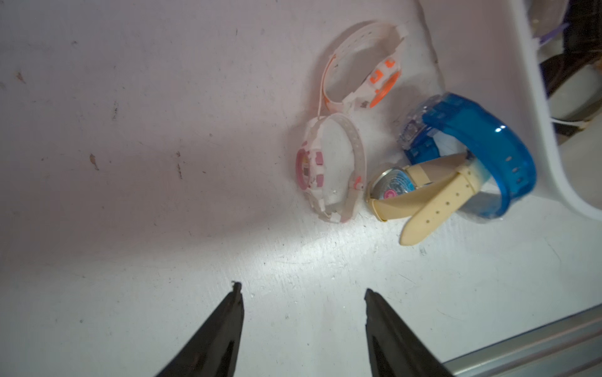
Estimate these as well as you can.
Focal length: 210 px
sideways move needed to align with the cream-strapped watch @ (383,34)?
Answer: Lining my fingers up with the cream-strapped watch @ (383,34) takes a sideways move of 6 centimetres to the right.
From where this photo was taken, how far away is the cream-strapped watch @ (383,34)?
Answer: The distance from the camera to the cream-strapped watch @ (383,34) is 15 centimetres.
